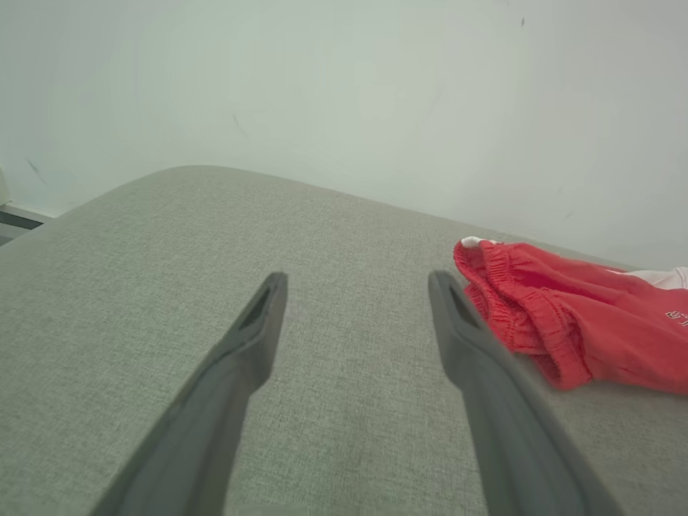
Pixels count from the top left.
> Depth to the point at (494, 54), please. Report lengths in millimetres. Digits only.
493
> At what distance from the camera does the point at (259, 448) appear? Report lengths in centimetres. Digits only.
17.0
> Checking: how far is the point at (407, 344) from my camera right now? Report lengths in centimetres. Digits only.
23.4
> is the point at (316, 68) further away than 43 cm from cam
Yes
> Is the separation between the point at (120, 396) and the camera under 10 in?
Yes
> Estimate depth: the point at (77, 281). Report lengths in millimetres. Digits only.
249
